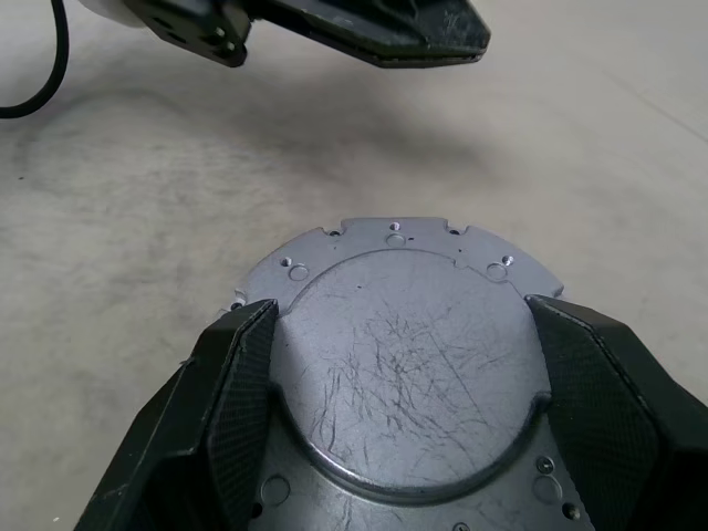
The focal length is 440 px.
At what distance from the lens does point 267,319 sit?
0.094 m

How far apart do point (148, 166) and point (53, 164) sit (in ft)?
0.124

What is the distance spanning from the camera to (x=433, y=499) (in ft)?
0.257

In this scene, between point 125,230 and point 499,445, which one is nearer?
point 499,445

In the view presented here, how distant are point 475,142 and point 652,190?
0.229 feet

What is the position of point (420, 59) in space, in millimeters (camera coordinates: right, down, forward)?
(20, -58, 122)

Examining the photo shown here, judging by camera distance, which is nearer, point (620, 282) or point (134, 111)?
point (620, 282)

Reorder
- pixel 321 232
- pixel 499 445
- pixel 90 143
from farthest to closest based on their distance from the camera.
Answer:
pixel 90 143
pixel 321 232
pixel 499 445

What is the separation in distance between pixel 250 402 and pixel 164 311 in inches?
2.47

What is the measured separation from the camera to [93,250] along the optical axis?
0.141 m

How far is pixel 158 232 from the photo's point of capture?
14.6 cm

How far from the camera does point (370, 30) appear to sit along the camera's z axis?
0.117 metres

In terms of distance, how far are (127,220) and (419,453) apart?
123mm

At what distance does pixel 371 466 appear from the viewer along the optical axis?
0.081 meters

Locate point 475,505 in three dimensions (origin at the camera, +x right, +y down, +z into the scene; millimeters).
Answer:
(23, 43, 78)

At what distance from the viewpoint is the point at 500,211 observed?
159 mm

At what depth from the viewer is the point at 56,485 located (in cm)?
9.9

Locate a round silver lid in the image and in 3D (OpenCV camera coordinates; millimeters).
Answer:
(415,366), at (14, 22, 94)
